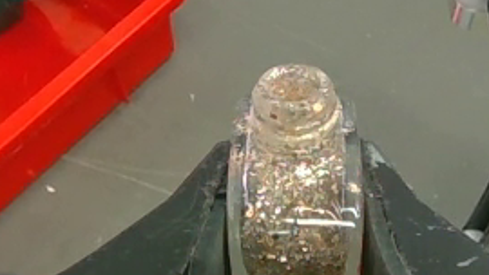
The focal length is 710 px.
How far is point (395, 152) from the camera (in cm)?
47.8
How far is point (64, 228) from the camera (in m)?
0.449
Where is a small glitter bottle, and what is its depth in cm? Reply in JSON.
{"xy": [294, 167], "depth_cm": 10.4}
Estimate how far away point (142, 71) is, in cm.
49.9
